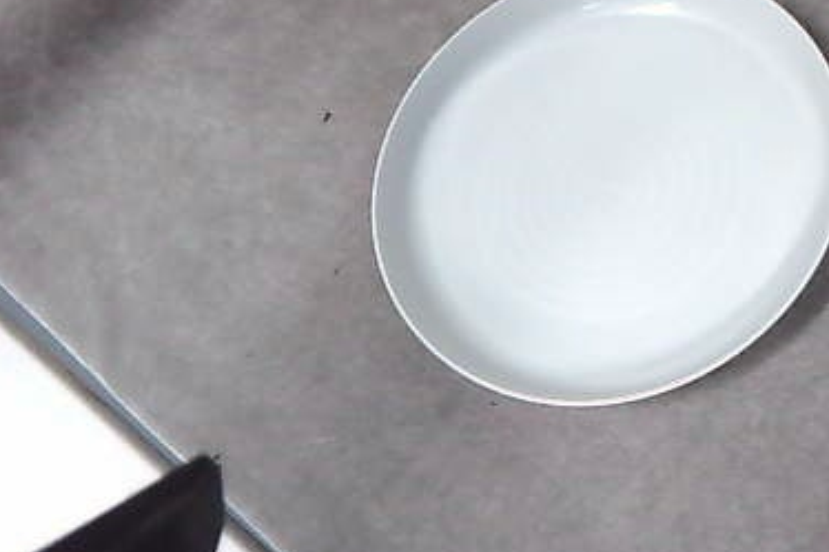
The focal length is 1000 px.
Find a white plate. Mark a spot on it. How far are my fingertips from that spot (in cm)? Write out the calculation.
Where the fingertips would meet: pixel (537, 485), depth ≈ 12.3 cm
White plate: pixel (612, 169), depth ≈ 39.3 cm
Ahead = object depth - fingertip depth = 39.3 - 12.3 = 27.0 cm
Right of the fingertips ≈ 3.2 cm
Down from the fingertips ≈ -6.0 cm
Straight-line distance = √(ahead² + right² + down²) = √(27.0² + 3.2² + (-6.0)²) = 27.8 cm
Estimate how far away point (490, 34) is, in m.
0.425
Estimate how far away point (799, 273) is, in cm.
34.3
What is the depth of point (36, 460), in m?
0.435
